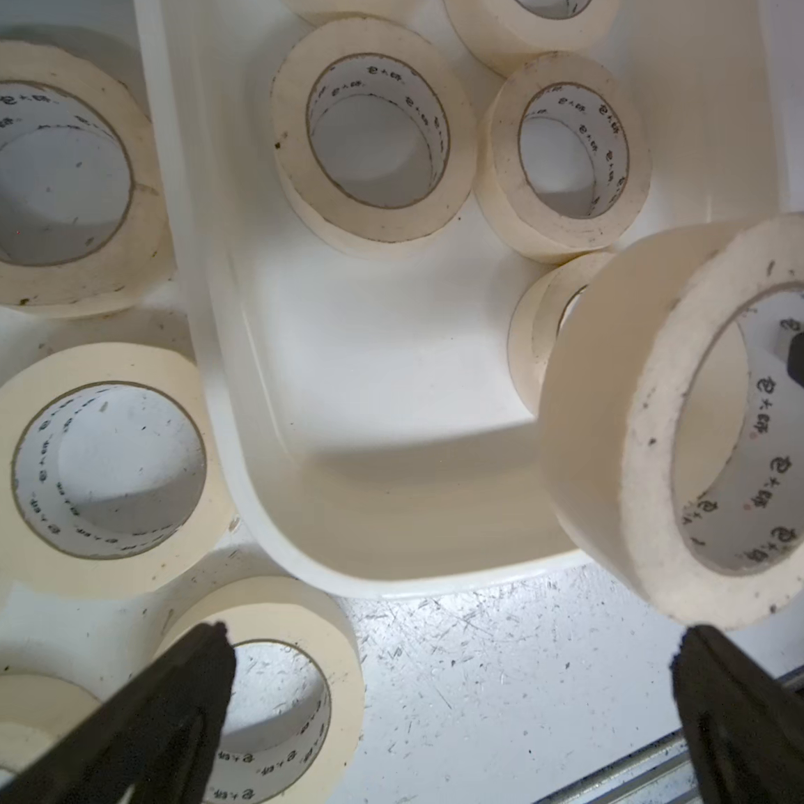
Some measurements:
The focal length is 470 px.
If someone viewed this photo upside down, would the art tape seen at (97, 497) look lower than the roll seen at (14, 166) to them?
Answer: no
Suppose the image is mirrored top-to-bottom; is the roll then positioned higher in it than the art tape?
Answer: no
